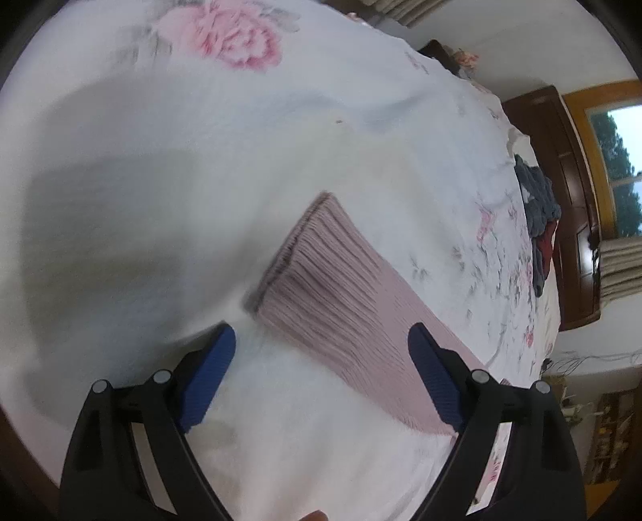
> Work out how far the ribbed cuff at pixel (316, 256) is from the camera's viewpoint. In inches, please. Reply in plain English.
Roughly 5.9 inches.
> Work out how far the spot at pixel (282, 202) is from the camera's viewpoint. In inches, please. Reply in plain English.
Roughly 5.5 inches.
> Work out how far the spot at pixel (124, 378) is from the camera's viewpoint. In inches, please. Reply in plain English.
Roughly 3.1 inches.
